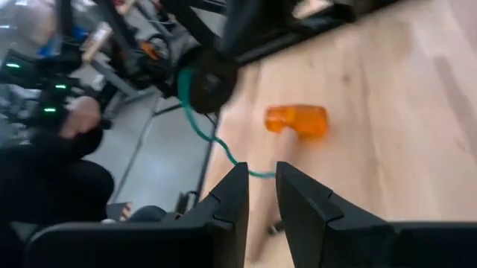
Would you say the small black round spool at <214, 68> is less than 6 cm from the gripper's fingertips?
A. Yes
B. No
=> B
